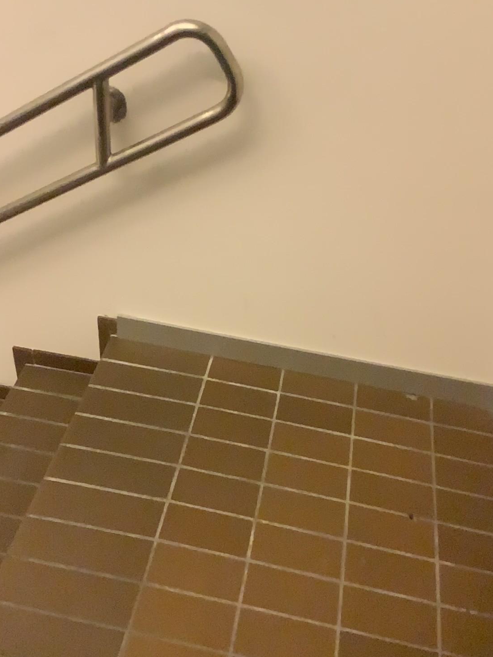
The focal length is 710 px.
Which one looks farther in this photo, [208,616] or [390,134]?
[390,134]

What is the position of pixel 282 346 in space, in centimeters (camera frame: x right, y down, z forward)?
(10, 5, 197)

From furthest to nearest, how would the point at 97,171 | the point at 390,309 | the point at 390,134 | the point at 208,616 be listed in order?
the point at 390,309, the point at 97,171, the point at 390,134, the point at 208,616

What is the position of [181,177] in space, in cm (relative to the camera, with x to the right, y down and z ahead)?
(-15, -36, 169)

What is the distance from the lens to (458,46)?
1.40 meters

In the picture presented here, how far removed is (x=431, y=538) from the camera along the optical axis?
5.37ft

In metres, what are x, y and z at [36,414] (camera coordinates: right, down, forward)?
(-0.60, 0.25, 2.03)

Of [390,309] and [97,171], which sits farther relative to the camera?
[390,309]

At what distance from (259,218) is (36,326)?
792 millimetres

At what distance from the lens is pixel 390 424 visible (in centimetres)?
190

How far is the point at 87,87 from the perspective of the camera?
5.20 ft

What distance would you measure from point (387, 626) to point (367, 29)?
1.19m

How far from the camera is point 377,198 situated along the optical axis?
5.38 ft

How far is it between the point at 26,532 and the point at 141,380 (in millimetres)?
537

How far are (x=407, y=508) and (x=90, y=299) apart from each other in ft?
3.31

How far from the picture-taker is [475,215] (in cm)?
162

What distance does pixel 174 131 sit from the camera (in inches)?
62.2

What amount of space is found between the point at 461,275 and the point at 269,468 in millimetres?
658

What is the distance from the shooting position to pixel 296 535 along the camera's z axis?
160 centimetres

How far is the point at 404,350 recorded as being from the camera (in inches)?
75.4

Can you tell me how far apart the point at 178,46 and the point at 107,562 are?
3.59 feet

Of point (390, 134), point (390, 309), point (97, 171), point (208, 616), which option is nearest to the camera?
point (208, 616)

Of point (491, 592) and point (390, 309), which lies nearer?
point (491, 592)
